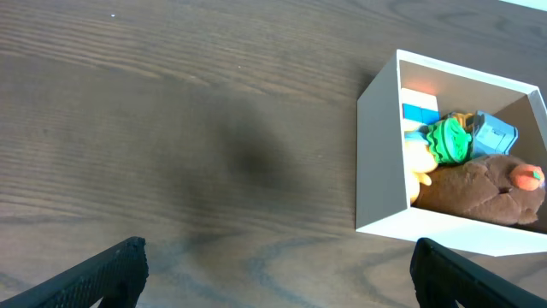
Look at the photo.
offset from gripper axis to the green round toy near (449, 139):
0.19 m to the right, then 0.05 m down
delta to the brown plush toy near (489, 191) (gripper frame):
0.20 m to the right, then 0.07 m down, then 0.15 m forward
